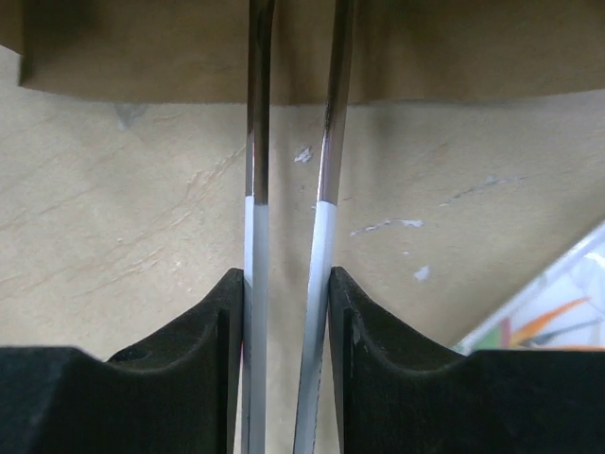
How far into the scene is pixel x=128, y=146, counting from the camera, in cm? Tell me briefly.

Pixel x=128, y=146 is at a depth of 19 cm.

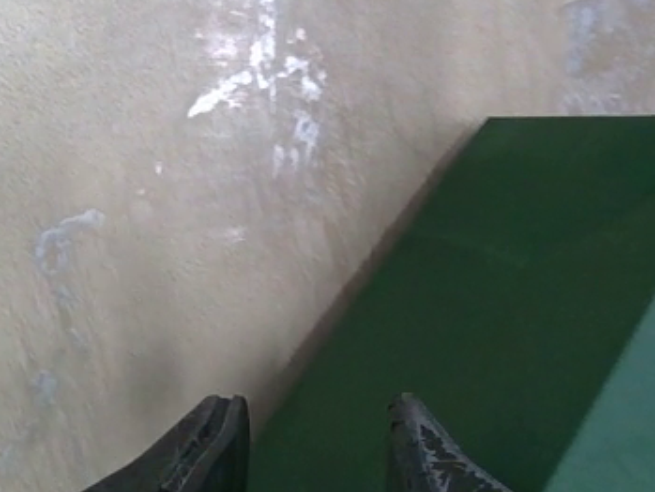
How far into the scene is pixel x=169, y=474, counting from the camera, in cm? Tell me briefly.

Pixel x=169, y=474 is at a depth of 10 cm.

